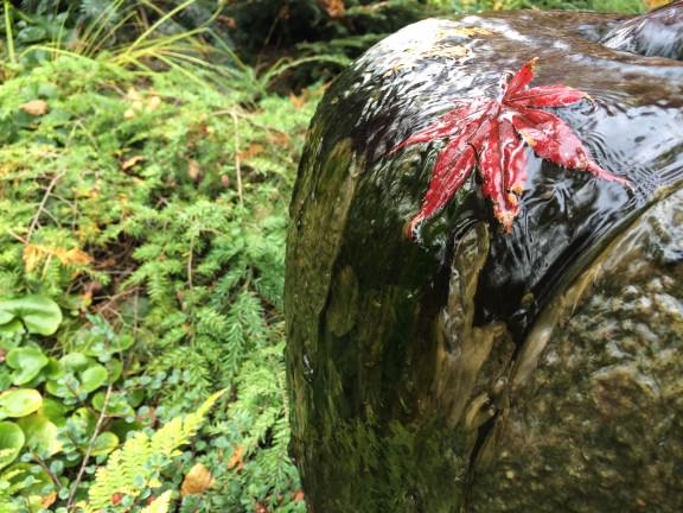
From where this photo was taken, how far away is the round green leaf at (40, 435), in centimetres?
around 57.4 cm
